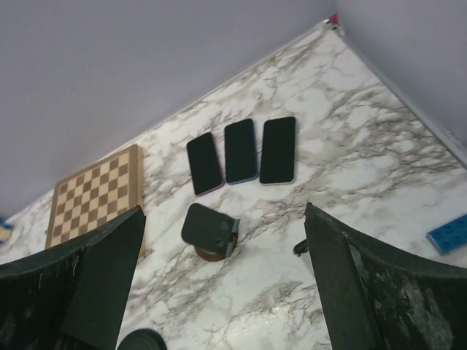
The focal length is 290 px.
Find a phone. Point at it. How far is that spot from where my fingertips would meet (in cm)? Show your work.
Where the fingertips would meet: pixel (223, 214), depth ≈ 14.9 cm
Phone: pixel (238, 134), depth ≈ 62.3 cm
Forward = object depth - fingertip depth = 62.3 - 14.9 = 47.4 cm
Right of the fingertips ≈ 1.4 cm
Down from the fingertips ≈ -11.1 cm
Distance = sqrt(forward^2 + right^2 + down^2) = sqrt(47.4^2 + 1.4^2 + (-11.1)^2) = 48.7 cm
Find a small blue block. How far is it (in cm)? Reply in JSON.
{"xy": [448, 237], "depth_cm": 38.2}
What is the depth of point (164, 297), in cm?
53.8
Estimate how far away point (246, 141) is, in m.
0.605
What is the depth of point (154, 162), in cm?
70.7
